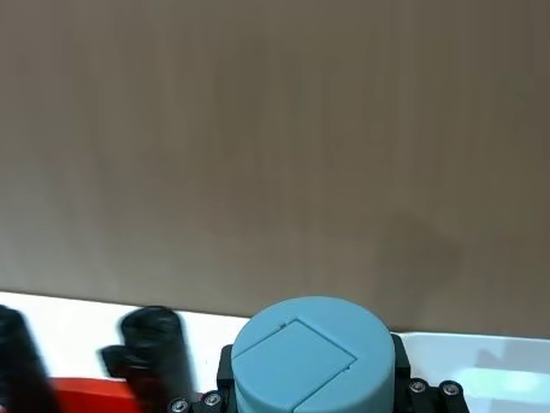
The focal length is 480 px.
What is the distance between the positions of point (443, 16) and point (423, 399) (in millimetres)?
312

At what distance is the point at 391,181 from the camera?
1.411ft

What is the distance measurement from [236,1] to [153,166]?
0.184 metres

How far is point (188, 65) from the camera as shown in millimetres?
428

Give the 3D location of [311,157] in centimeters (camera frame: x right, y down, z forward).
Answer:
(3.4, -4.6, 43.9)

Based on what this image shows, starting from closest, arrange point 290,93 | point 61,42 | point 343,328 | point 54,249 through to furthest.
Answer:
1. point 343,328
2. point 290,93
3. point 61,42
4. point 54,249

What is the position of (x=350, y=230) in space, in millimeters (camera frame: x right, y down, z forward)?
(75, 24, 466)

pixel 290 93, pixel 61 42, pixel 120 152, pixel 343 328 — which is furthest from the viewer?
pixel 120 152

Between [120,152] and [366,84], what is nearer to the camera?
[366,84]

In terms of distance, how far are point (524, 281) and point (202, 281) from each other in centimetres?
33.9

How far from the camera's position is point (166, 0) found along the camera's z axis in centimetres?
40.5

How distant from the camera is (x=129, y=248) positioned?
549 mm

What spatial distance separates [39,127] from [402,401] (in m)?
0.479

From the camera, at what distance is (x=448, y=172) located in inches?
16.25

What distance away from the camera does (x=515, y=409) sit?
351mm

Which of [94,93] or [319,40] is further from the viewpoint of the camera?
[94,93]

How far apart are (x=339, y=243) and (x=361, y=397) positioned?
0.366 meters

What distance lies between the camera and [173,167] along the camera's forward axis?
0.482 meters

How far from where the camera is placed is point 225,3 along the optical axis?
0.394m

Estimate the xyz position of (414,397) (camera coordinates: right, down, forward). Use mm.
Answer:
(40, 55, 134)

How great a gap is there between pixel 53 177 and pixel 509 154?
460 millimetres

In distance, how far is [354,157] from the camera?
428 millimetres
